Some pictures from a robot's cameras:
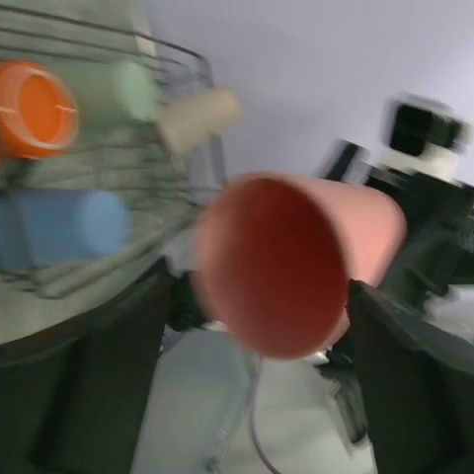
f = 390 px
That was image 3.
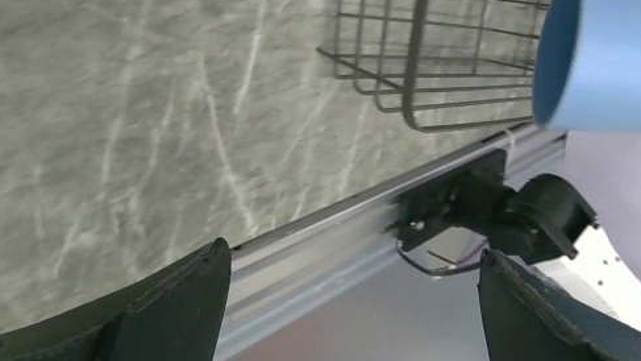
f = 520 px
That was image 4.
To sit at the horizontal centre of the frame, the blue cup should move left.
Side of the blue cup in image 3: left.
